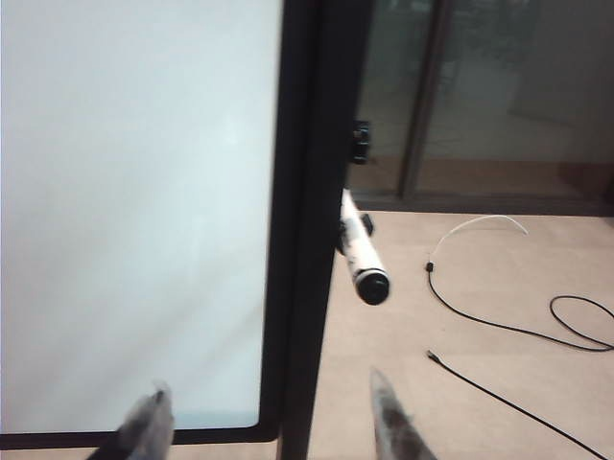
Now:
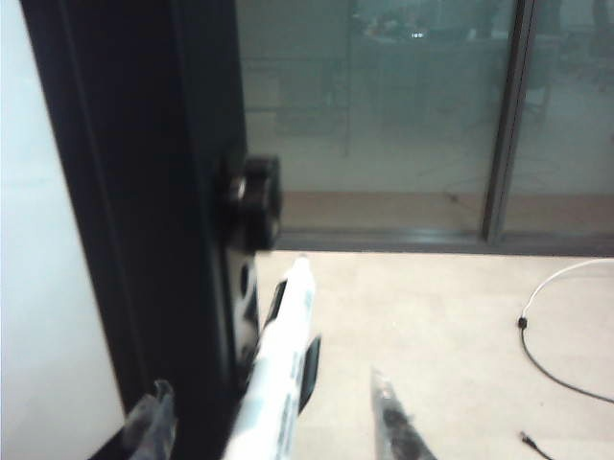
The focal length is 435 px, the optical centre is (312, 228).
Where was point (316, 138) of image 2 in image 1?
hidden
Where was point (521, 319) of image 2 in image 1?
[429, 264]
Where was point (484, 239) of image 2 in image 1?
[400, 197]
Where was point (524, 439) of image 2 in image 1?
[430, 356]
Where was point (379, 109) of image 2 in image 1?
hidden
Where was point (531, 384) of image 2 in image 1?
[436, 315]
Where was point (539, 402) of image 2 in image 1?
[442, 328]
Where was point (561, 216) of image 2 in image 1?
[463, 177]
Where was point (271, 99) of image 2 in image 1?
hidden
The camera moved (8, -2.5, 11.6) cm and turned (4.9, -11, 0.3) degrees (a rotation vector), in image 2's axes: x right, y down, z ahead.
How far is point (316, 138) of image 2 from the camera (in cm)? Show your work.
Match in image 1: hidden, so can't triangulate
Estimated depth ≈ 170.3 cm
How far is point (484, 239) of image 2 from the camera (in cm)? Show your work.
Match in image 1: (400, 197)
Lens distortion: small
With the camera's turn undone = (400, 197) rotated by (-4.9, 11, -0.3) degrees = (491, 233)
Parallax in x = 491 − 484 = 7 px, too small to triangulate
Estimated depth ≈ 185.5 cm
